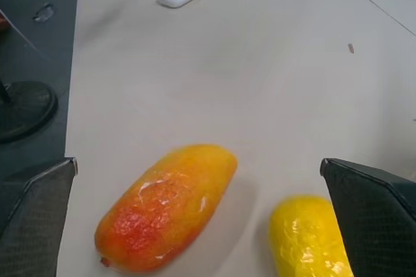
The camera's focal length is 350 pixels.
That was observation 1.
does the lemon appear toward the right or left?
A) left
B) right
B)
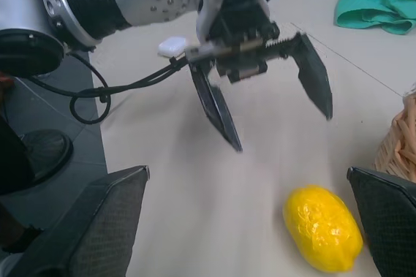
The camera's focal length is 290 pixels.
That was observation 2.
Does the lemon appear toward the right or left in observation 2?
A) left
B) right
B)
